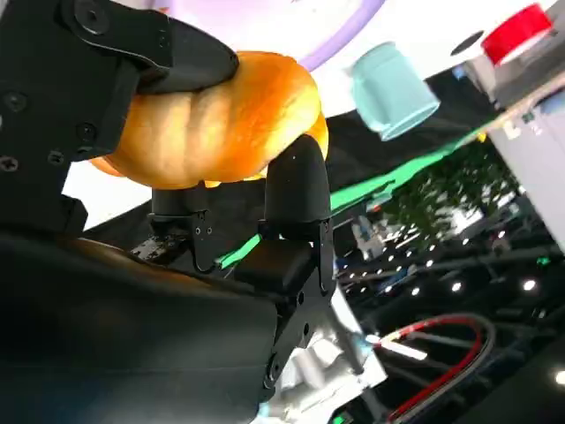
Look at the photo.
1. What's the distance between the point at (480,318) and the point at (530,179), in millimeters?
Around 2468 mm, point to point.
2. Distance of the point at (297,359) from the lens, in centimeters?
I'd say 165 cm.
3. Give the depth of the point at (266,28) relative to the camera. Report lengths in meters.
It's 0.27 m away.
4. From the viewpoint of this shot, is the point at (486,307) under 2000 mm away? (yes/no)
No.
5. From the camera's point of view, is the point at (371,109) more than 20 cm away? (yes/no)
Yes.
